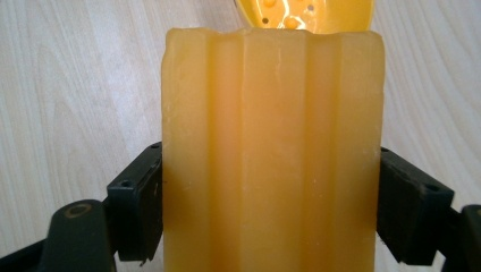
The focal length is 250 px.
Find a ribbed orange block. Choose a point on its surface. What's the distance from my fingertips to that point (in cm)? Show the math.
Where the fingertips would meet: at (259, 150), depth ~ 11.2 cm
Ribbed orange block: at (272, 91), depth ~ 6.9 cm
Forward = object depth - fingertip depth = 6.9 - 11.2 = -4.3 cm
Right of the fingertips ~ 0.0 cm
Down from the fingertips ~ -1.9 cm
Total distance = sqrt(forward**2 + right**2 + down**2) = sqrt((-4.3)**2 + 0.0**2 + (-1.9)**2) = 4.7 cm
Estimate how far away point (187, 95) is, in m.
0.071
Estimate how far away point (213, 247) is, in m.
0.075
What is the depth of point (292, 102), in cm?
6.9
